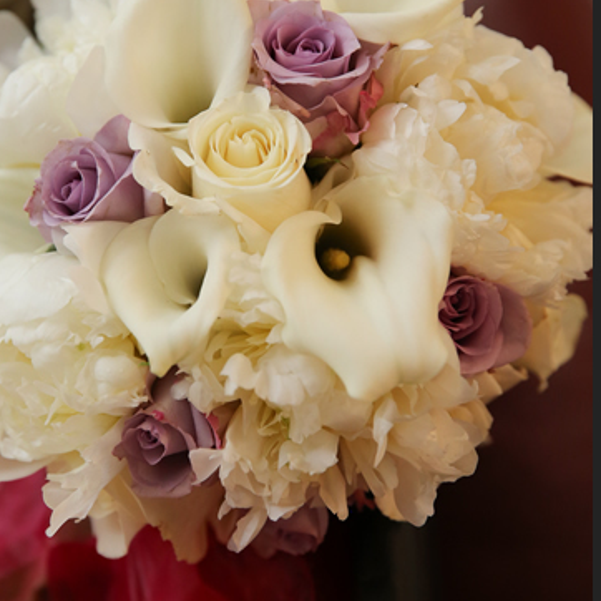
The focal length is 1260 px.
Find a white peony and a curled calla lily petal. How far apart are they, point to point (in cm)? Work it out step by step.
White peony: pixel (39, 369), depth ≈ 49.2 cm
Curled calla lily petal: pixel (366, 284), depth ≈ 46.5 cm
Gap across the image ≈ 13.0 cm
Depth gap = 49.2 - 46.5 = 2.7 cm
Straight-line distance = sqrt(gap across the image^2 + depth gap^2) = sqrt(13.0^2 + 2.7^2) = 13.3 cm
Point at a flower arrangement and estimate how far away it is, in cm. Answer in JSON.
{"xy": [259, 238], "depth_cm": 47.8}
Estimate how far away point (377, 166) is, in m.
0.491
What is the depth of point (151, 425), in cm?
49.4
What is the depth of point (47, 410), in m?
0.497
